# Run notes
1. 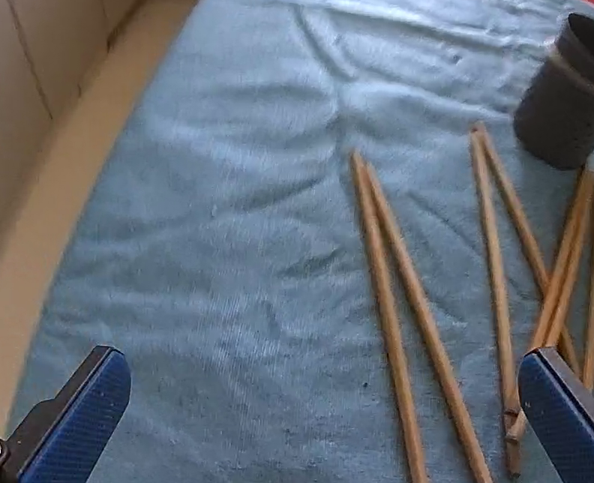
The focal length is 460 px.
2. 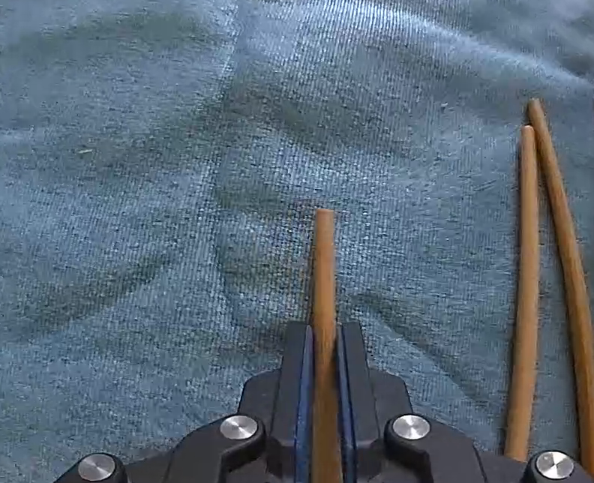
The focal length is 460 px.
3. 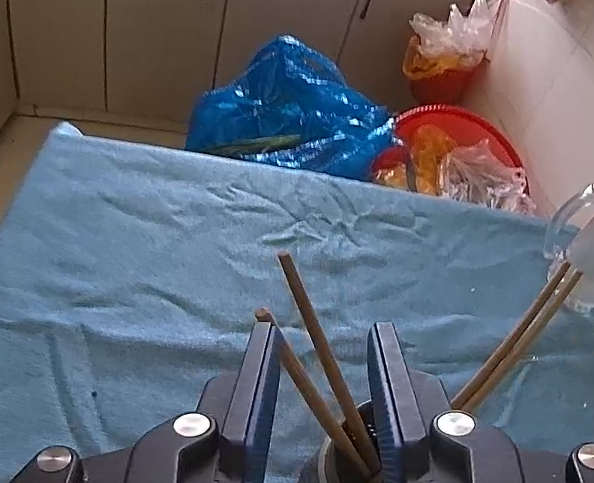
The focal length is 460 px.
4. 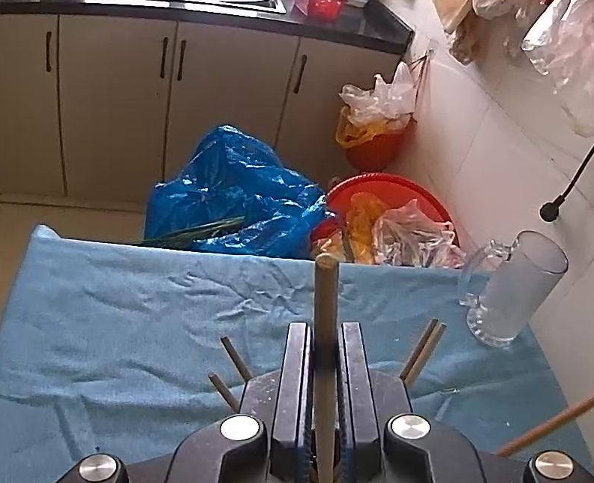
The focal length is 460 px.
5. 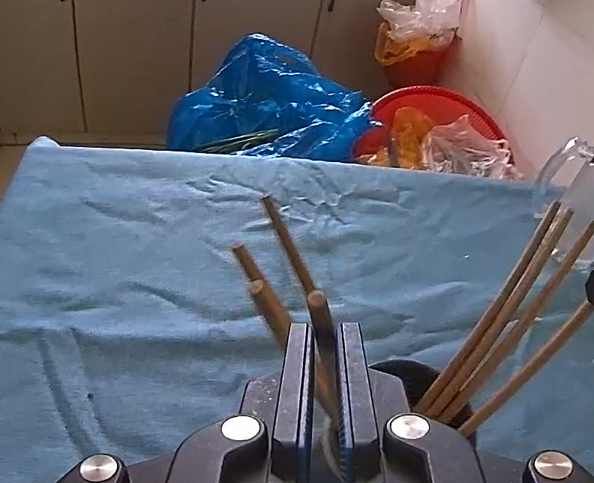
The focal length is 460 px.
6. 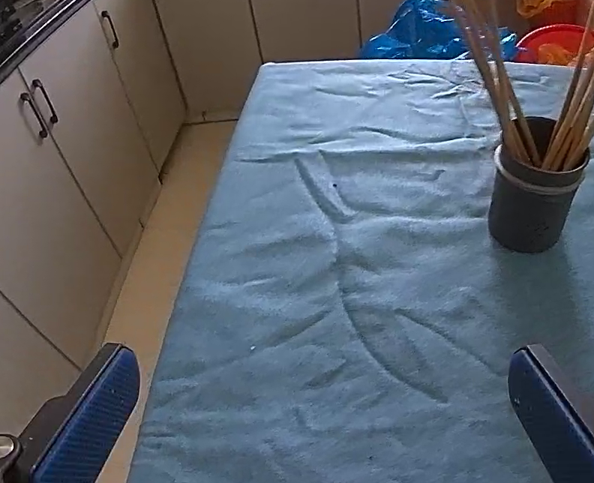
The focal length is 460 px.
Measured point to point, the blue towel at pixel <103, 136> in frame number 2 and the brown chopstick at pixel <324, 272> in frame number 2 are 3.2 inches apart.
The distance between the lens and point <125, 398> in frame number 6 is 4.4 inches.
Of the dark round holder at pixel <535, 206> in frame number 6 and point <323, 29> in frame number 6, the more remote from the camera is point <323, 29> in frame number 6.
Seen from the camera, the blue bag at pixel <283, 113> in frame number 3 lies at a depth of 31.2 inches.
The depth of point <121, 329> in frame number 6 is 49.4 inches.
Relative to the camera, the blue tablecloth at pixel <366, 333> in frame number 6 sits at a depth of 14.3 inches.
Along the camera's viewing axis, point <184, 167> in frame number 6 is 66.6 inches out.
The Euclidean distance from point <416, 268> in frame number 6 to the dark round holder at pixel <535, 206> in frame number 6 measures 4.6 inches.
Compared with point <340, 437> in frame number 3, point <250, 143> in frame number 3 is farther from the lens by 20.2 inches.
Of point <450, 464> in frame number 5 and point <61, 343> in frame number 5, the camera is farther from point <61, 343> in frame number 5.
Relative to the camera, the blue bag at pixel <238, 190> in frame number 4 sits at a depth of 35.6 inches.
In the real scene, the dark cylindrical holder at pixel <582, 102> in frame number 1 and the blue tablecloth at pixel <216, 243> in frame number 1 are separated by 10.2 inches, point to point.
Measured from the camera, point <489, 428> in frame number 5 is 13.0 inches away.
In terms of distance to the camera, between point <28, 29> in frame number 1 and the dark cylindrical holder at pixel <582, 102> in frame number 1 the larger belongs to point <28, 29> in frame number 1.
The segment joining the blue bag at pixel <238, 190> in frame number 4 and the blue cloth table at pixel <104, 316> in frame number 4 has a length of 18.4 inches.
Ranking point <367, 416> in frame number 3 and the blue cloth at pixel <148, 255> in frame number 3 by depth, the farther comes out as the blue cloth at pixel <148, 255> in frame number 3.
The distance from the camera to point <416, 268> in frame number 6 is 15.6 inches.
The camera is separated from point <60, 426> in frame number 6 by 3.3 inches.
